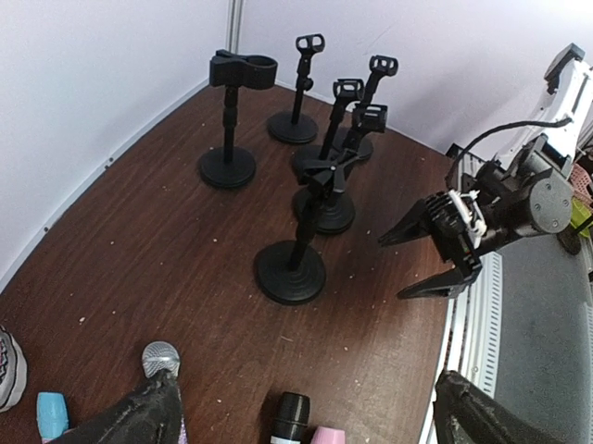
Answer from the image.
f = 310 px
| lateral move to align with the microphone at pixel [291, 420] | 1.8 centimeters left |
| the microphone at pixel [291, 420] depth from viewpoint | 32.9 centimeters |
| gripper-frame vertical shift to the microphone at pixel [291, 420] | 25.6 centimeters down |
